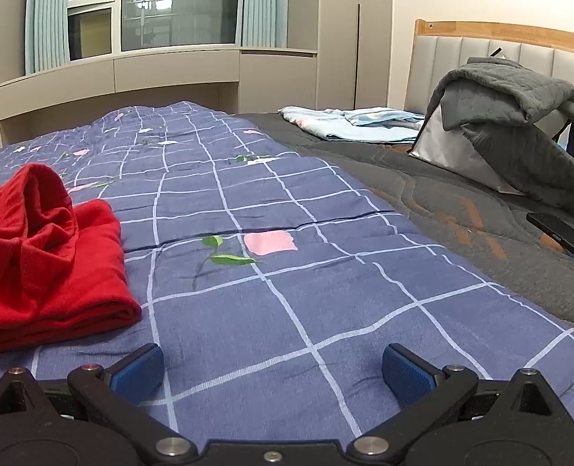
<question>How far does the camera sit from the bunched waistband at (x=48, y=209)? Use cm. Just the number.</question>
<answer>19.8</answer>
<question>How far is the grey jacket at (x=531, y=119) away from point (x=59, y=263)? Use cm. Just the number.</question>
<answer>62.7</answer>
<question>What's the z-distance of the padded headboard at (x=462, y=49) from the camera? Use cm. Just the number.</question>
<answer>120.0</answer>
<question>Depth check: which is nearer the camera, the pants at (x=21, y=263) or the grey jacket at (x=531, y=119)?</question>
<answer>pants</answer>
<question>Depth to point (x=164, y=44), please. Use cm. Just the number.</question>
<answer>210.0</answer>
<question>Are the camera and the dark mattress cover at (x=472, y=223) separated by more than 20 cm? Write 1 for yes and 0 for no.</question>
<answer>1</answer>
